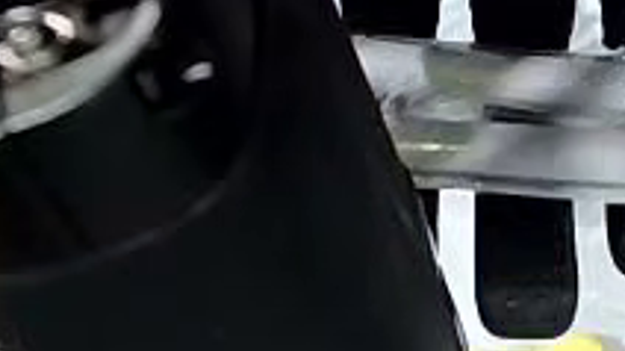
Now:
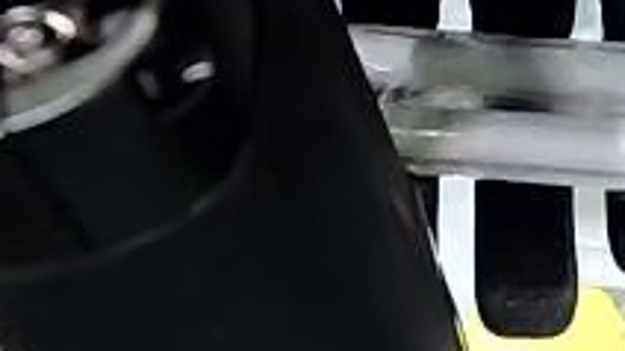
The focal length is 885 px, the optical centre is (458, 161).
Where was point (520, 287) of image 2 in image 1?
on the gripper
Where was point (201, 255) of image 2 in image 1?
on the gripper
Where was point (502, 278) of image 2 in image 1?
on the gripper
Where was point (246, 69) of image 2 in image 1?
on the gripper
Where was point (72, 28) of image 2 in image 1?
on the gripper
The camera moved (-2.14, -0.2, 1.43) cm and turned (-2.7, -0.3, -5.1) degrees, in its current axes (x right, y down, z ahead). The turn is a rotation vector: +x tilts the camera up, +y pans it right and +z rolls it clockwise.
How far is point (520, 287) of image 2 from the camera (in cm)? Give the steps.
In image 1: it moves with the camera, so can't triangulate
Depth by eye ≈ 13.6 cm
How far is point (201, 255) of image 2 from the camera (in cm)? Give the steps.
In image 1: it moves with the camera, so can't triangulate
Depth by eye ≈ 6.6 cm
